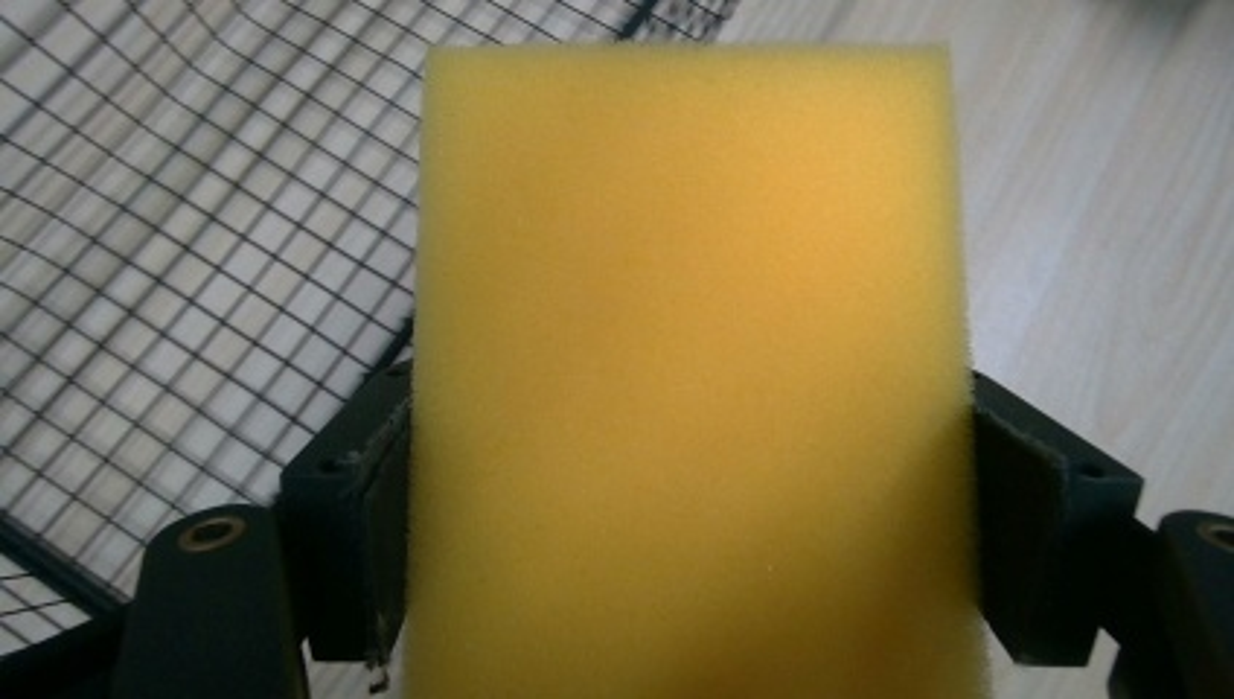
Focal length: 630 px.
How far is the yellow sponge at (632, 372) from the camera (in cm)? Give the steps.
Real size ≈ 6.5 cm
Endpoints: (417, 372), (964, 372)
Apparent size = 964 - 417 = 547 px
Distance from the camera = focal length * real size / apparent size = 630 * 6.5 / 547 = 7.5 cm
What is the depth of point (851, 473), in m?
0.074
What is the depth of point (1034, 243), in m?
0.215
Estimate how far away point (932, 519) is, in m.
0.074
